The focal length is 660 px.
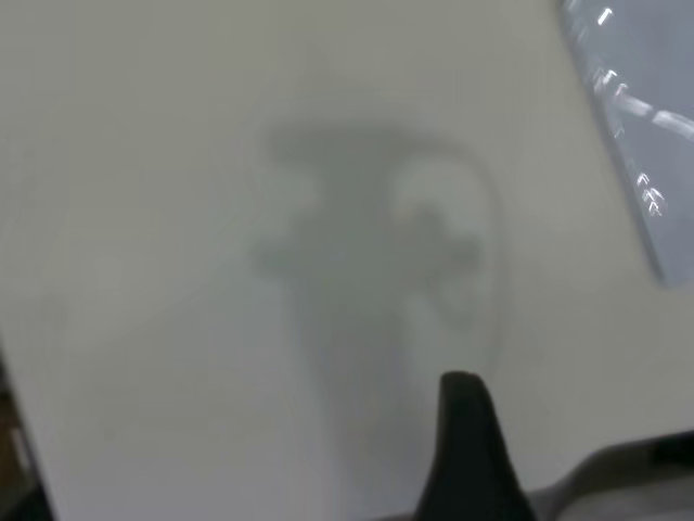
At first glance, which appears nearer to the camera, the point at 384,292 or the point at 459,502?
the point at 459,502

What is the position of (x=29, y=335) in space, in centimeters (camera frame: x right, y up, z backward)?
(-26.3, -5.5, -54.5)

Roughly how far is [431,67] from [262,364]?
0.264m

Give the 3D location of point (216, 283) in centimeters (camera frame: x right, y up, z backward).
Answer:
(-11.0, -1.2, -52.8)

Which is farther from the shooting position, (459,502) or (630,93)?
(630,93)

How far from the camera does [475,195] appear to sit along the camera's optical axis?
0.504 m

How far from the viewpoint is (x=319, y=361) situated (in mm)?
531

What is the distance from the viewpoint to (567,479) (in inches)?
20.94

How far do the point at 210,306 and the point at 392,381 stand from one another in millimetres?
156

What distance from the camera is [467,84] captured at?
0.493m

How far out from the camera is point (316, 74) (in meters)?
0.500

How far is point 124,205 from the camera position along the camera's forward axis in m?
0.525

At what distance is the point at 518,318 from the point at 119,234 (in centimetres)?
32.0

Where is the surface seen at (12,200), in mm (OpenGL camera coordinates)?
(-270, 54, -530)

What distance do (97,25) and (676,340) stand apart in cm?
49.8

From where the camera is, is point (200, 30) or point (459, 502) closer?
point (459, 502)

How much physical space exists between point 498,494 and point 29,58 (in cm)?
53.8

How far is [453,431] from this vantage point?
101mm

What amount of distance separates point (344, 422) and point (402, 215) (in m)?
0.174

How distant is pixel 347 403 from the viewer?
0.534 m

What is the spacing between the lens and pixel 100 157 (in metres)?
0.521
